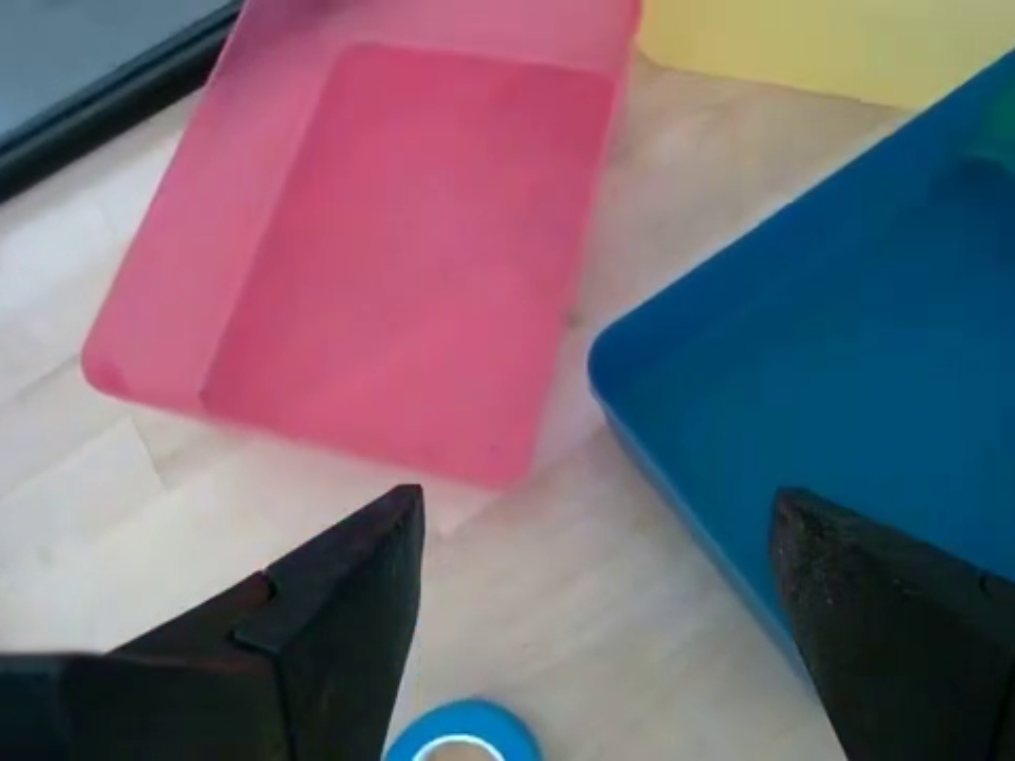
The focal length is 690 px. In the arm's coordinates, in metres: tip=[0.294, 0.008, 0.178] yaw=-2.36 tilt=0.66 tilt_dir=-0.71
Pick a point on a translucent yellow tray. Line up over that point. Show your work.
Translucent yellow tray: at (882, 51)
Where the gripper would land: (582, 568)
Gap right in the image ≈ 0.148 m
Gap up in the image ≈ 0.232 m
Image right, in the arm's axes = (cos(yaw), sin(yaw)) = (cos(-2.36), sin(-2.36)) = (-0.710, -0.704)
Image up, in the arm's axes = (-sin(yaw), cos(yaw)) = (0.704, -0.710)
Move = gap right × image right + gap up × image up = 0.148 × (-0.710, -0.704) + 0.232 × (0.704, -0.710) = (0.058, -0.269) m
Goal = tip + move = (0.294, 0.008) + (0.058, -0.269) = (0.352, -0.261) m
Length of the move = √(0.058² + (-0.269)²) = 0.275 m
Lined up to begin with (within 0.02 m)? 0.275 ≥ 0.02, so no
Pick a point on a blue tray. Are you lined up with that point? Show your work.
Blue tray: at (918, 358)
Where the gripper would land: (582, 568)
Gap right in the image ≈ 0.154 m
Gap up in the image ≈ 0.090 m
Image right, in the arm's axes = (cos(yaw), sin(yaw)) = (cos(-2.36), sin(-2.36)) = (-0.710, -0.704)
Image up, in the arm's axes = (-sin(yaw), cos(yaw)) = (0.704, -0.710)
Move = gap right × image right + gap up × image up = 0.154 × (-0.710, -0.704) + 0.090 × (0.704, -0.710) = (-0.046, -0.172) m
Goal = tip + move = (0.294, 0.008) + (-0.046, -0.172) = (0.248, -0.164) m
Length of the move = √((-0.046)² + (-0.172)²) = 0.178 m
Lined up (within 0.02 m)? 0.178 ≥ 0.02, so no
